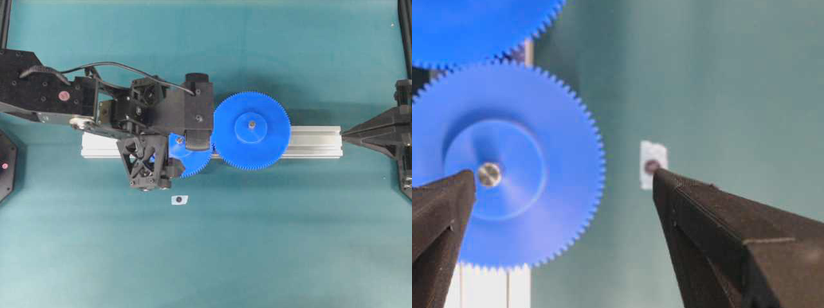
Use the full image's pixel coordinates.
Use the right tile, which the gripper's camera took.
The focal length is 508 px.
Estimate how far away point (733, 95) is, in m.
0.323
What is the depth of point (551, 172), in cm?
27.0
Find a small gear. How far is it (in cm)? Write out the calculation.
Position in the image: (497, 165)
Edge pixels: (426, 85), (577, 237)
Span in the image = √((577 − 426)² + (237 − 85)²) = 214 px
True span ≈ 11.5 cm
Depth = focal length × true span / span in the image = 508 × 11.5 / 214 = 27.3 cm
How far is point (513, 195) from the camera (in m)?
0.264
